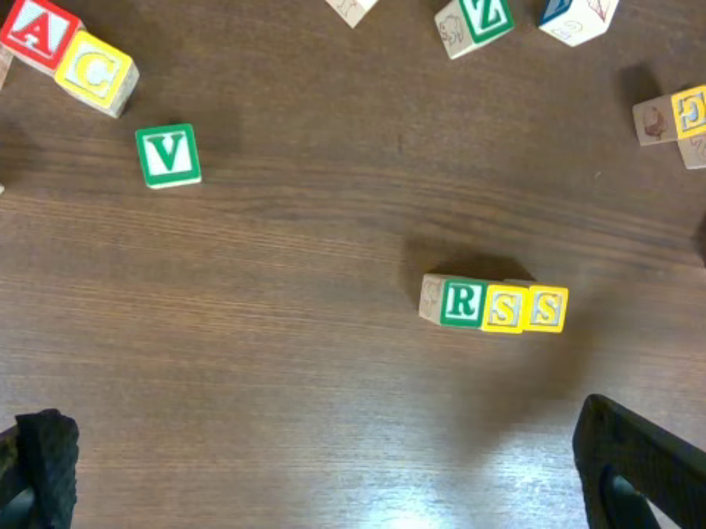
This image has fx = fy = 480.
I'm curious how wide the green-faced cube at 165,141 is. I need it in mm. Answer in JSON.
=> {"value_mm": 30}
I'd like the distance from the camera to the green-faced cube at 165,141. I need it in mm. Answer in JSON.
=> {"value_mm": 257}
